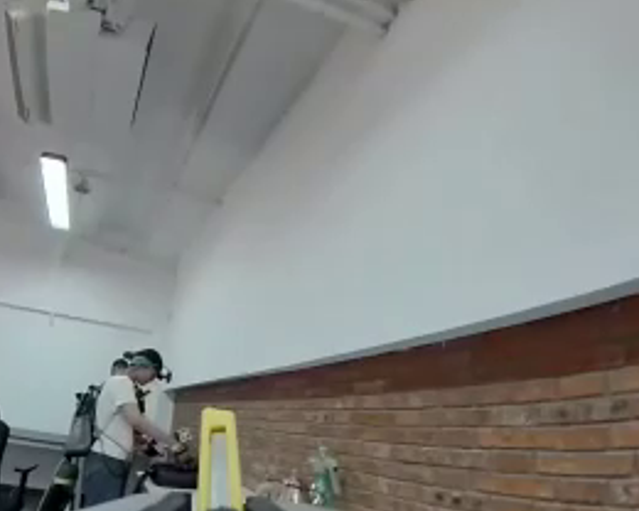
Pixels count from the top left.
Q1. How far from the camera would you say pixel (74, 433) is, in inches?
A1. Looks like 58.2 inches.

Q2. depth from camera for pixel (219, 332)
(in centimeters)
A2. I'd estimate 246.4 centimeters.

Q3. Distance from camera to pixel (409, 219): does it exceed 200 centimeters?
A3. no

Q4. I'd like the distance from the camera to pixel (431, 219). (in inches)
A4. I'd say 43.4 inches.

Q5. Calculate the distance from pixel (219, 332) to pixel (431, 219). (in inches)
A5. I get 70.7 inches.

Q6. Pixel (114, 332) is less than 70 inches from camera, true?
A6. no

